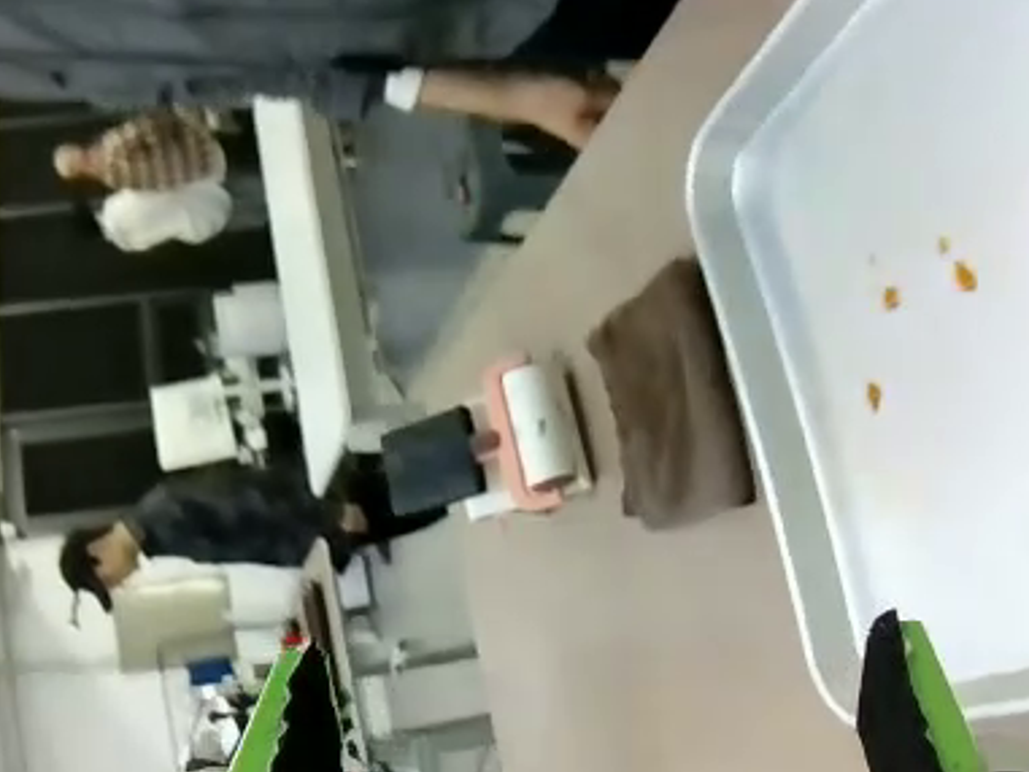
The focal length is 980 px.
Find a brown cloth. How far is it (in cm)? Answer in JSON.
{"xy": [660, 354], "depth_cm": 66.9}
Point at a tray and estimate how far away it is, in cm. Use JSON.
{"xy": [989, 400], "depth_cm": 38.7}
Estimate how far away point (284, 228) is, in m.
2.35
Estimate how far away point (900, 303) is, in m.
0.44
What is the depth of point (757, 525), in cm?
58.6
